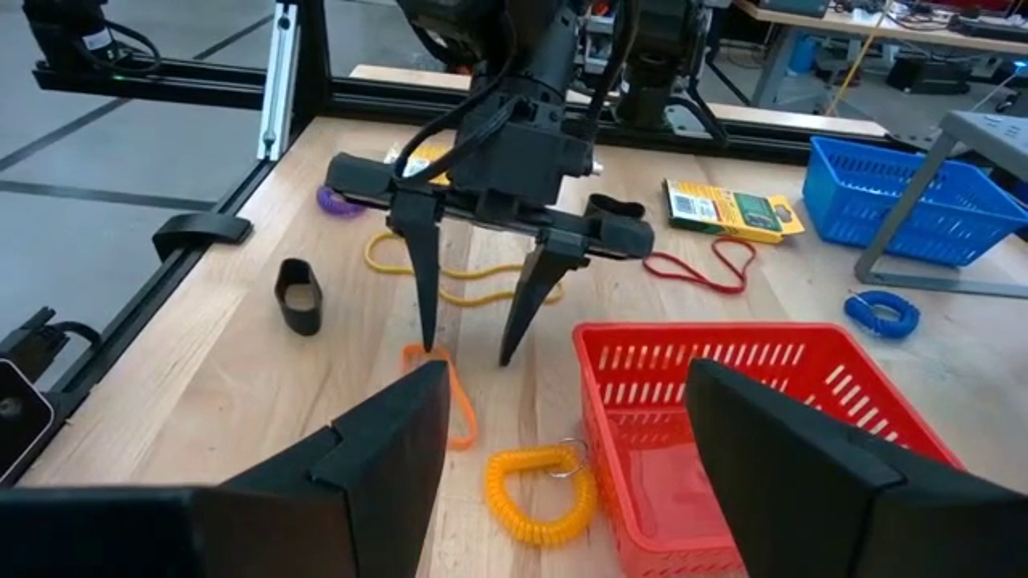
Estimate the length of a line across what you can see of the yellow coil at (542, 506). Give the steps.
Real size ≈ 4.4 cm
Edges: (535, 448), (547, 544)
Apparent size = √((547 − 535)² + (544 − 448)²) = 97 px
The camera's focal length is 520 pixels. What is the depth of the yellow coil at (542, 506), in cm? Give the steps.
Depth = focal length × real size / apparent size = 520 × 4.4 / 97 = 23.6 cm
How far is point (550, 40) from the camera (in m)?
0.26
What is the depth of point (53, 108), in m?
2.33
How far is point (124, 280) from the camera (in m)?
1.51
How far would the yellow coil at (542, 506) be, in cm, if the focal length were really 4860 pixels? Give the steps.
Depth = focal length × real size / apparent size = 4860 × 4.4 / 97 = 220.5 cm
